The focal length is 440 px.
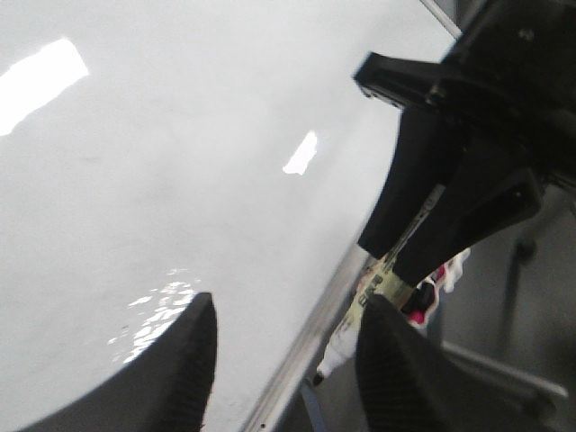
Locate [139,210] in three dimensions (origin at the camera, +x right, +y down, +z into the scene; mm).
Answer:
(-95, 8, 282)

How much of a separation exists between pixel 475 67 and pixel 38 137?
0.239 meters

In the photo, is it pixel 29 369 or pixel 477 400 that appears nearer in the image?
pixel 477 400

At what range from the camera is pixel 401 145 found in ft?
0.675

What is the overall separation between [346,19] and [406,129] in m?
0.295

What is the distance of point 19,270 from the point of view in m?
0.238

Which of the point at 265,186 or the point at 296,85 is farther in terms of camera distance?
the point at 296,85

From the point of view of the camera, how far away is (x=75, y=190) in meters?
0.266

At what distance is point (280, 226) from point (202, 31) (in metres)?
0.165

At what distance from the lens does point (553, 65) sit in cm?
17.5

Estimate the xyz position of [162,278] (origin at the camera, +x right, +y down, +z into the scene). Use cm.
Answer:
(-7.8, 5.0, 27.6)

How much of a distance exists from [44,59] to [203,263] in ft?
0.531

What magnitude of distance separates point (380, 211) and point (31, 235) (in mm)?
189

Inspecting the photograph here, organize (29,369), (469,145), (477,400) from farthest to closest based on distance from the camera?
(29,369) > (469,145) > (477,400)

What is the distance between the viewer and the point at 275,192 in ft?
1.135

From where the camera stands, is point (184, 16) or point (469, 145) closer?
point (469, 145)

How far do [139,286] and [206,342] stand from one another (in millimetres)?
175

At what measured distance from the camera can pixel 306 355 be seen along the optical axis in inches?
12.08

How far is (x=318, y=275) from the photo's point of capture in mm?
344

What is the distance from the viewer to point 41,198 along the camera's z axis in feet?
0.835

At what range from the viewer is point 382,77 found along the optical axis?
0.781ft

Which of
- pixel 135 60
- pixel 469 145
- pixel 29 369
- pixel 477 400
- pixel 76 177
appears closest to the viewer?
pixel 477 400

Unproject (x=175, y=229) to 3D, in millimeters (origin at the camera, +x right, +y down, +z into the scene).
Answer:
(-74, 20, 290)
